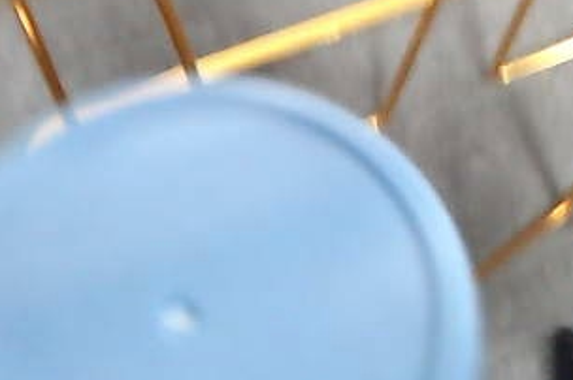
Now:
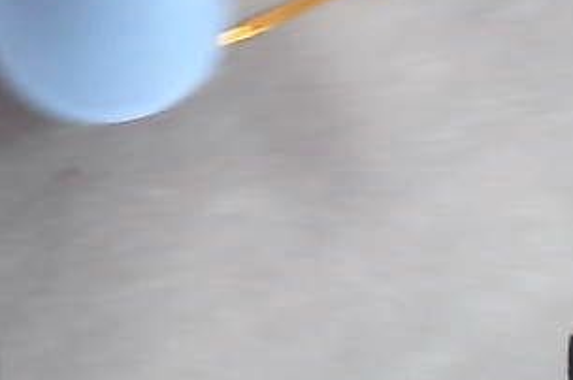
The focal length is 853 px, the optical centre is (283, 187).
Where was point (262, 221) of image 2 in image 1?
out of view
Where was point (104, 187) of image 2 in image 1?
out of view
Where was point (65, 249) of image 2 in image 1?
out of view
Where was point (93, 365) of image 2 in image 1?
out of view
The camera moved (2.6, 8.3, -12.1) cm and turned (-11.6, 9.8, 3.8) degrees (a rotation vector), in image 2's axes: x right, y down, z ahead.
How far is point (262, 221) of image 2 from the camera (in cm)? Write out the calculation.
In image 1: out of view, so can't triangulate
Depth ≈ 34.6 cm
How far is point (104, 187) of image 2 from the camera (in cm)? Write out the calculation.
In image 1: out of view, so can't triangulate
Depth ≈ 34.0 cm
